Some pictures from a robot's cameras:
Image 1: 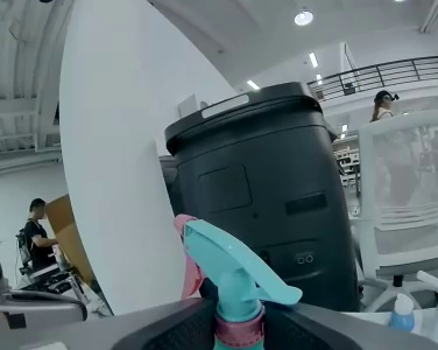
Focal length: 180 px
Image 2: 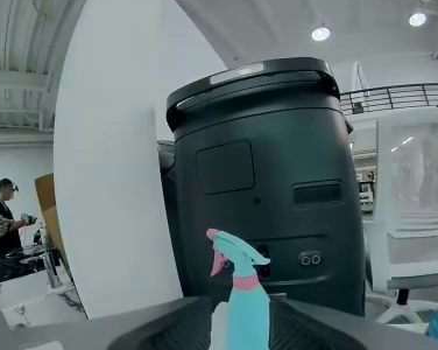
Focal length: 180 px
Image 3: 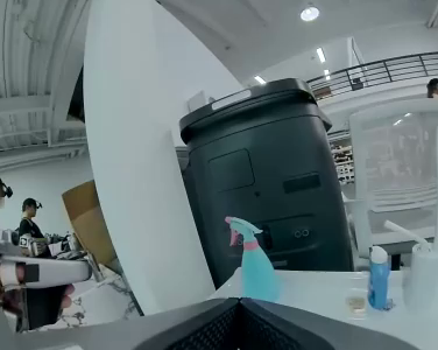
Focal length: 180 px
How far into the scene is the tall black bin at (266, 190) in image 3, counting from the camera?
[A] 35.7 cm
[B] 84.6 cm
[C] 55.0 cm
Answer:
C
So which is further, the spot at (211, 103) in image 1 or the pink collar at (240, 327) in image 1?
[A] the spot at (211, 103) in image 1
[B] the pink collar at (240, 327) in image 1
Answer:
A
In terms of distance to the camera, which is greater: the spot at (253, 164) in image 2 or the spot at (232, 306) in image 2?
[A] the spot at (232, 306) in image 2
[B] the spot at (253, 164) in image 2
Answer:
B
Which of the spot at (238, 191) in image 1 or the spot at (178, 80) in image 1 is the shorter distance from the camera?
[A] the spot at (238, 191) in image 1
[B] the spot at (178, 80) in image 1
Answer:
A
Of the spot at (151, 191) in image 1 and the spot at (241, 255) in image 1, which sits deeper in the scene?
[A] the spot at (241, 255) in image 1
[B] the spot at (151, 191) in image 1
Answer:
B
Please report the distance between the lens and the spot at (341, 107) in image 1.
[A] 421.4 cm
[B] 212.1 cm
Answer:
A
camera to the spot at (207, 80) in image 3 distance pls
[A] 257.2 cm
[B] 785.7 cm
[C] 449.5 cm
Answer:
A
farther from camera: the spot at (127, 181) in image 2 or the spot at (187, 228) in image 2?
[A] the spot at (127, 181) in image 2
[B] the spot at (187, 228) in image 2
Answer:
B
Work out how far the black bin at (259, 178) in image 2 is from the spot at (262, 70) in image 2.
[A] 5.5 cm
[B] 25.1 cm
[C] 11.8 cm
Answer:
B
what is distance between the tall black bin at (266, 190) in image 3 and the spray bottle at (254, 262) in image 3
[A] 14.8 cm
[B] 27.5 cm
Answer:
B
